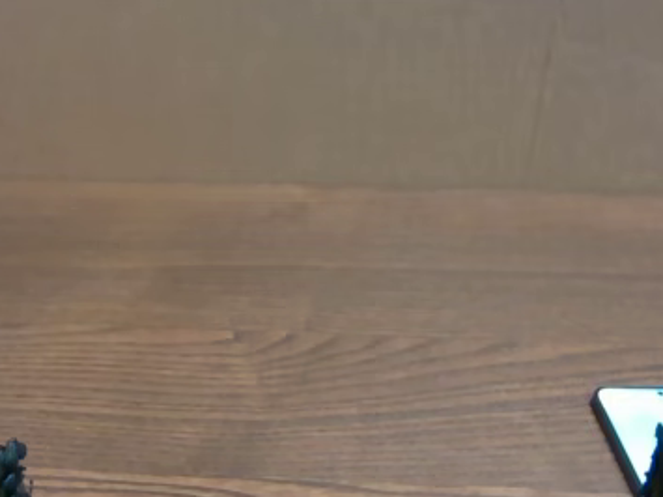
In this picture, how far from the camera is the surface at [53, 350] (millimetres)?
389 mm
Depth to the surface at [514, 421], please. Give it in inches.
13.3 in
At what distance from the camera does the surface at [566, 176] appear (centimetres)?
61.4 cm
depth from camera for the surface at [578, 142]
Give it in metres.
0.597 m
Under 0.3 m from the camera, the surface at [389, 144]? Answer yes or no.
No
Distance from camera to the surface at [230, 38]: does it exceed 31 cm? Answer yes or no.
Yes
